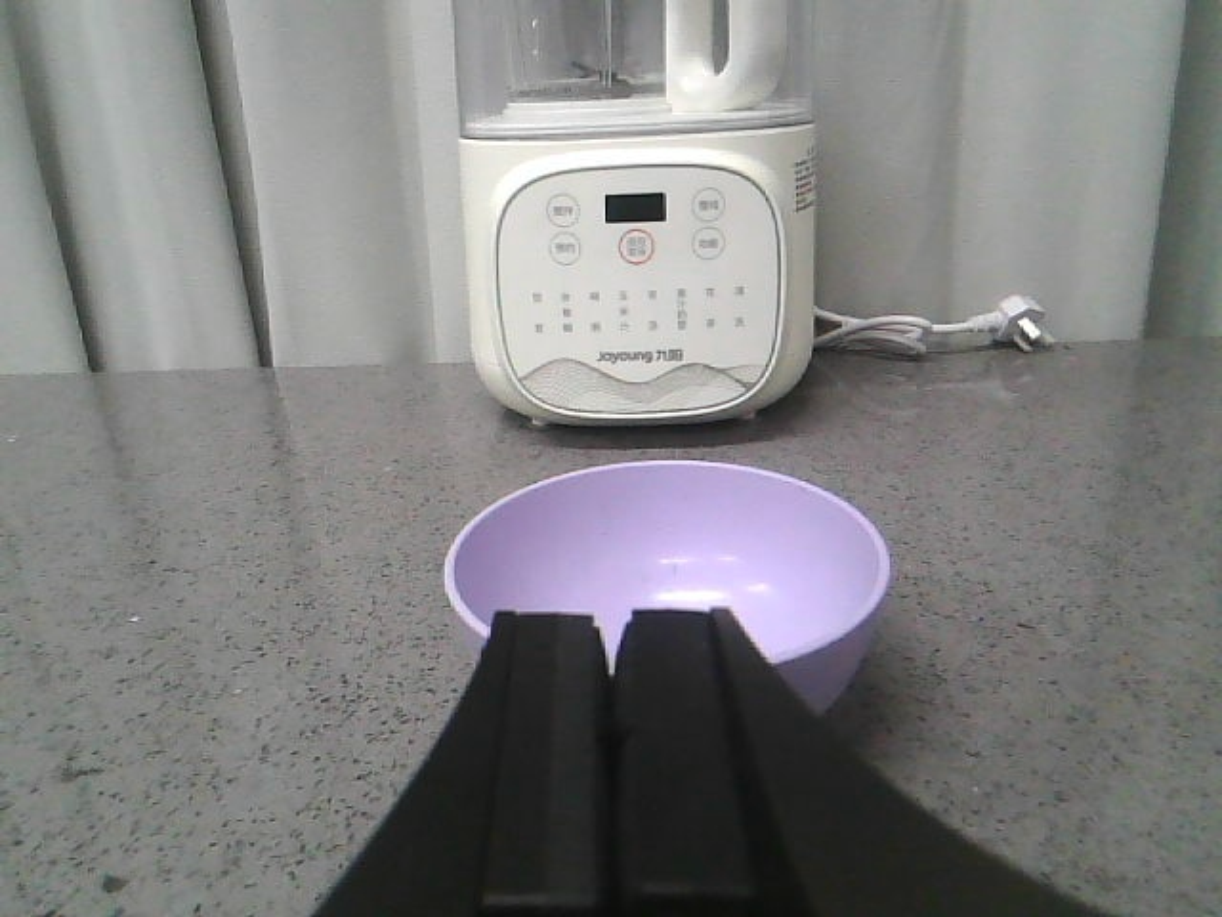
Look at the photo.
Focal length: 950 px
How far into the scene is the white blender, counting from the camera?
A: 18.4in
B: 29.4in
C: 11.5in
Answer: A
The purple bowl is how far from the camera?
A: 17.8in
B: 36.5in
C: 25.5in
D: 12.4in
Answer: D
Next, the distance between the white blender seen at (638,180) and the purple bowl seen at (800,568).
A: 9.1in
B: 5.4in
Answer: A
